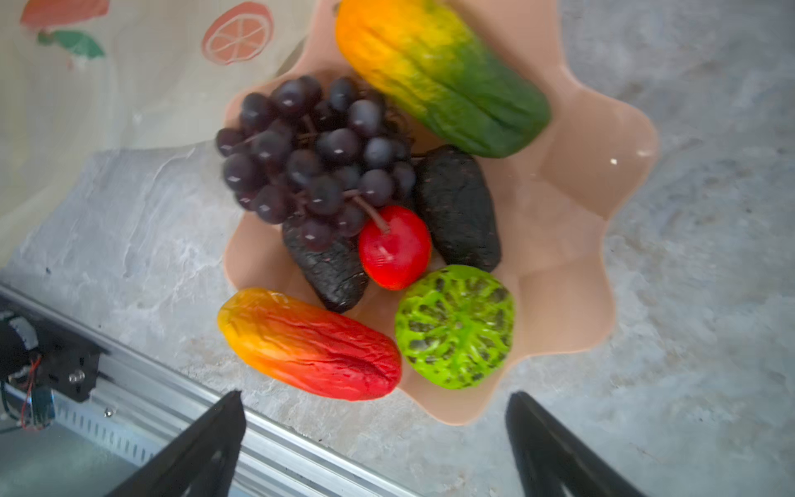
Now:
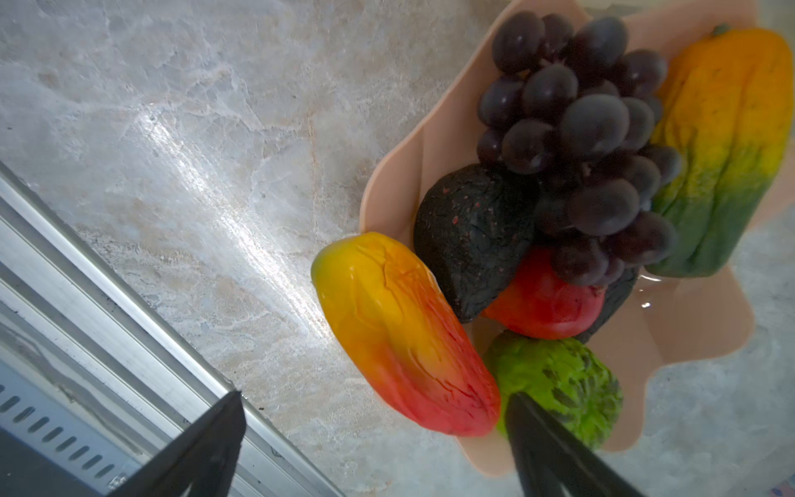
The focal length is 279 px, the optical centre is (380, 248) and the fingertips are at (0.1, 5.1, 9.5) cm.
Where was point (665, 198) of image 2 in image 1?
[419, 114]
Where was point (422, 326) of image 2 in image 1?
[256, 333]
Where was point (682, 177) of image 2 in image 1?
[408, 95]
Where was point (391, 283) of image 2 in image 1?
[234, 317]
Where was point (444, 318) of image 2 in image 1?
[289, 318]
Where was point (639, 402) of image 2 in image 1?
[600, 267]
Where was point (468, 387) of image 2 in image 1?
[332, 355]
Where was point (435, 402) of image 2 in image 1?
[318, 377]
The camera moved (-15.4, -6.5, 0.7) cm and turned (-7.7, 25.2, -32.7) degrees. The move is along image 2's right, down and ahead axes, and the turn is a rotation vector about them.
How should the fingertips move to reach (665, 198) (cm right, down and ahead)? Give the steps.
Match in image 1: (419, 114)
Lens distortion: small
Corrected for the turn = (419, 114) rotated by (7.7, -25.2, 32.7) degrees = (381, 81)
Disparity in x = 381 - 665 = -284 px
Pixels from centre = 381 - 380 = 1 px
Depth = (focal length * move right - pixels from centre * move ahead) / disparity = (279 * (-15.4) - 1 * 0.7) / (-284) = (-4296.6 - 0.7) / (-284) = -4297.3 / (-284) = 15.1 cm
Right of the camera = (x - centre x) * depth / focal length = (665 - 380) * 15.1 / 279 = 15.4 cm
Down from the camera = (y - centre y) * depth / focal length = (198 - 248) * 15.1 / 279 = -2.7 cm
From the fingertips = (right, down, depth) - fingertips = (15.4, -2.7, 15.1) - (0.1, 5.1, 9.5) = (15.3, -7.8, 5.6) cm
Would closing now pinch that exact spot? no
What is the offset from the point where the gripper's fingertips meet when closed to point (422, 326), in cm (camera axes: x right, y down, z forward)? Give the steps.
Match in image 1: (256, 333)
Lens distortion: small
Corrected for the turn = (256, 333) rotated by (7.7, -25.2, 32.7) degrees = (37, 166)
Disparity in x = 37 - 422 = -385 px
Pixels from centre = 37 - 380 = -343 px
Depth = (focal length * move right - pixels from centre * move ahead) / disparity = (279 * (-15.4) - (-343) * 0.7) / (-385) = (-4296.6 - (-240.1)) / (-385) = -4056.5 / (-385) = 10.5 cm
Right of the camera ≈ 1.6 cm
Down from the camera ≈ 2.7 cm
From the fingertips = (right, down, depth) - fingertips = (1.6, 2.7, 10.5) - (0.1, 5.1, 9.5) = (1.5, -2.4, 1.0) cm
Would closing now pinch that exact spot? no
